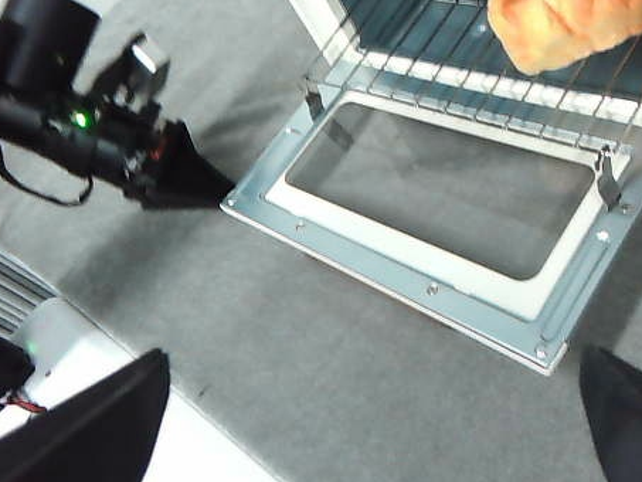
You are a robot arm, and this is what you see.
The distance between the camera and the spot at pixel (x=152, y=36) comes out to 796 millimetres.
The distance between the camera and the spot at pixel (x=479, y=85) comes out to 460 millimetres.
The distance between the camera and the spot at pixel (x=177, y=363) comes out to 501 millimetres.
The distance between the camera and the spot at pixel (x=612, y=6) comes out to 338 millimetres.
